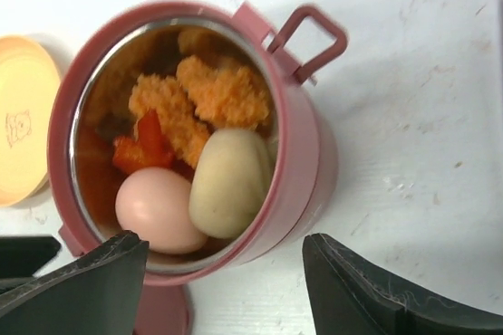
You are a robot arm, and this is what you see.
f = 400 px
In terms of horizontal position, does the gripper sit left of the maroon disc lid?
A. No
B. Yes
A
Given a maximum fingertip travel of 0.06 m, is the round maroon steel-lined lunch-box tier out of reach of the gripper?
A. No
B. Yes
B
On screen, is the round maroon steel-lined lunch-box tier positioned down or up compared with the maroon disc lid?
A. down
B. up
B
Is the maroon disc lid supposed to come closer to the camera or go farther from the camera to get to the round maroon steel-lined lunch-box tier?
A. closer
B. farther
A
